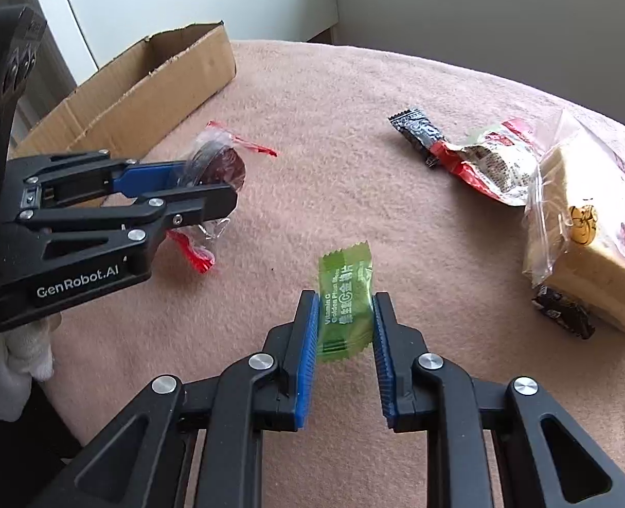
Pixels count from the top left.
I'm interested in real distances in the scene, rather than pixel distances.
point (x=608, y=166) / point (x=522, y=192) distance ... 6.5 cm
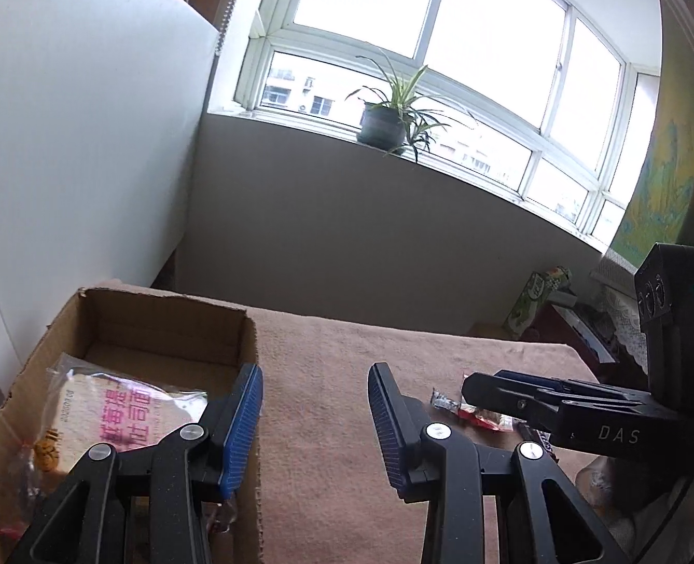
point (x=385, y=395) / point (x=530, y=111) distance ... 203.0 cm
